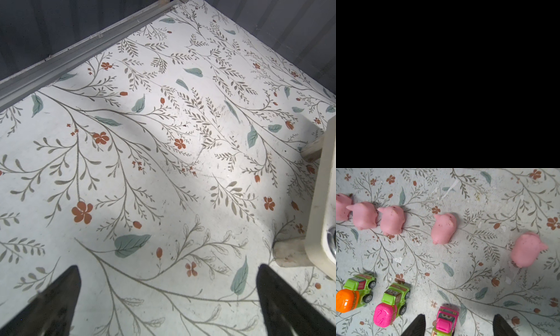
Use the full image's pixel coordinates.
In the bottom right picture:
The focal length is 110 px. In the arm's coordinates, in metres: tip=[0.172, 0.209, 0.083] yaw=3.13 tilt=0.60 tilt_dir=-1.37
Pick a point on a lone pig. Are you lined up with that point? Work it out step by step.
Lone pig: at (526, 249)
Where the gripper would land if it went straight down: (465, 299)
Gap right in the image ≈ 0.080 m
Gap up in the image ≈ 0.064 m
Image right, in the arm's axes = (cos(yaw), sin(yaw)) = (cos(3.13), sin(3.13)) = (-1.000, 0.012)
Image up, in the arm's axes = (-sin(yaw), cos(yaw)) = (-0.012, -1.000)
Move = gap right × image right + gap up × image up = 0.080 × (-1.000, 0.012) + 0.064 × (-0.012, -1.000) = (-0.081, -0.063) m
Target = tip + move = (0.172, 0.209) + (-0.081, -0.063) = (0.091, 0.146) m
Length of the move = √((-0.081)² + (-0.063)²) = 0.103 m
Lined up (within 0.02 m)? 0.103 ≥ 0.02, so no
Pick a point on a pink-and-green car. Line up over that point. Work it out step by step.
Pink-and-green car: at (444, 332)
Where the gripper would land if it went straight down: (465, 299)
Gap right in the image ≈ -0.026 m
Gap up in the image ≈ -0.031 m
Image right, in the arm's axes = (cos(yaw), sin(yaw)) = (cos(3.13), sin(3.13)) = (-1.000, 0.012)
Image up, in the arm's axes = (-sin(yaw), cos(yaw)) = (-0.012, -1.000)
Move = gap right × image right + gap up × image up = -0.026 × (-1.000, 0.012) + (-0.031) × (-0.012, -1.000) = (0.026, 0.031) m
Target = tip + move = (0.172, 0.209) + (0.026, 0.031) = (0.198, 0.240) m
Length of the move = √(0.026² + 0.031²) = 0.040 m
Lined up before the move (within 0.02 m)? 0.040 ≥ 0.02, so no
